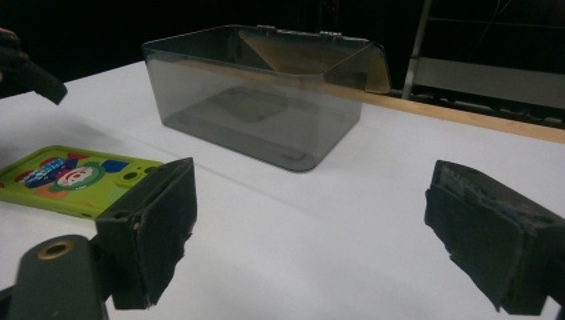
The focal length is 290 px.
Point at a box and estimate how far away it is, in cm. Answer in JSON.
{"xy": [249, 83], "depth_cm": 26.2}
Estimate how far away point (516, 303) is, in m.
0.063
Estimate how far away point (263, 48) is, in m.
0.434
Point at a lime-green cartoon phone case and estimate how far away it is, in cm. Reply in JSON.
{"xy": [67, 180], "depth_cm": 26.0}
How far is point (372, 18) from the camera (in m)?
1.632
